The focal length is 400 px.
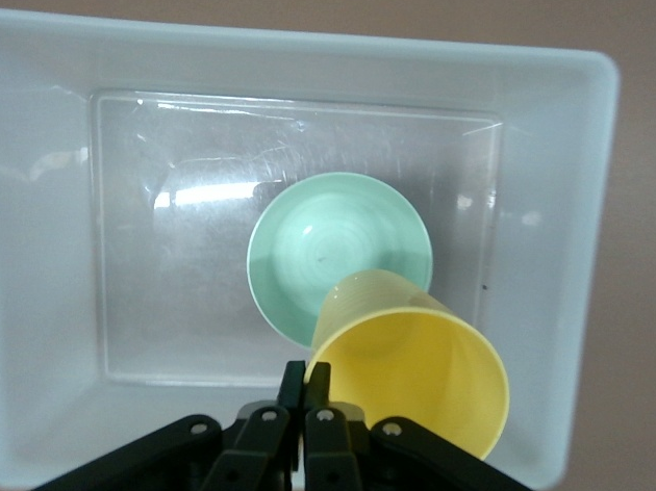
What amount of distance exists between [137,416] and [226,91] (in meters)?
0.23

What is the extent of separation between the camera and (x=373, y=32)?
0.944 feet

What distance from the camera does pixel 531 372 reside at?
0.26 meters

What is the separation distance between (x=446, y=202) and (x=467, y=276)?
0.198ft

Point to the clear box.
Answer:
(48, 202)

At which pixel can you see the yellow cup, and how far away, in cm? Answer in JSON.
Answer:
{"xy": [411, 369], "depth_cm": 22.0}

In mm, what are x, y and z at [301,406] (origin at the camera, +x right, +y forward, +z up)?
(-8, 129, -52)

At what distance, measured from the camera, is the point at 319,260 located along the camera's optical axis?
0.31 m

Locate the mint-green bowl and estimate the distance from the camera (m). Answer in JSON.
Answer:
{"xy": [330, 244], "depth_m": 0.305}

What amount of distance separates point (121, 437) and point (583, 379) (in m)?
0.35

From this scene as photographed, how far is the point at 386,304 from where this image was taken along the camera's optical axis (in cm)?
15.4

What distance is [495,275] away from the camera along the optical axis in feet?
1.01

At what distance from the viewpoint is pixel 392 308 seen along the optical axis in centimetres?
14.5

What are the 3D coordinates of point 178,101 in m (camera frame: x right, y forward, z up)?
(-0.106, 0.286, 0.102)

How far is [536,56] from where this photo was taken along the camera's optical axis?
0.19 meters

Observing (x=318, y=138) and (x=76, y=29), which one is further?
(x=318, y=138)

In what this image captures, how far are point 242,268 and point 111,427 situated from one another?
133mm

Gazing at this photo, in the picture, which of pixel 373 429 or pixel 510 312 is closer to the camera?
pixel 373 429

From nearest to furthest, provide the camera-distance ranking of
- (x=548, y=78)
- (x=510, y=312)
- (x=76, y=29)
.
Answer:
(x=76, y=29) < (x=548, y=78) < (x=510, y=312)

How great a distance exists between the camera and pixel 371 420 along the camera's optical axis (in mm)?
197
